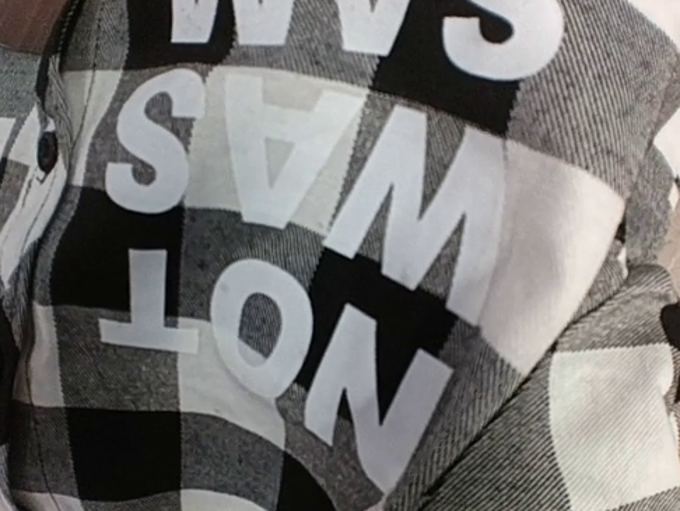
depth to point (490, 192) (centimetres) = 8.3
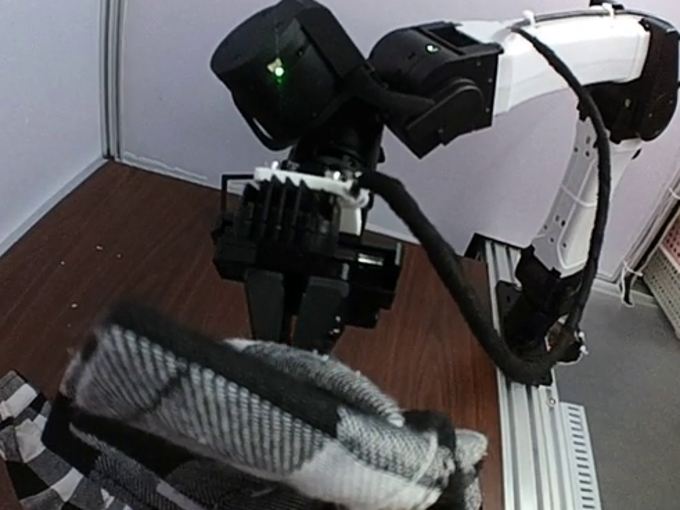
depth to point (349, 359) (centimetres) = 55.1
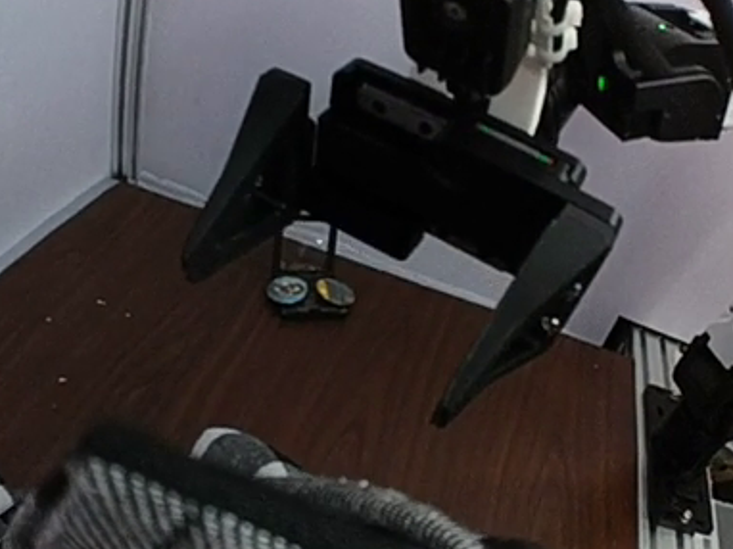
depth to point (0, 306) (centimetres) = 59.9
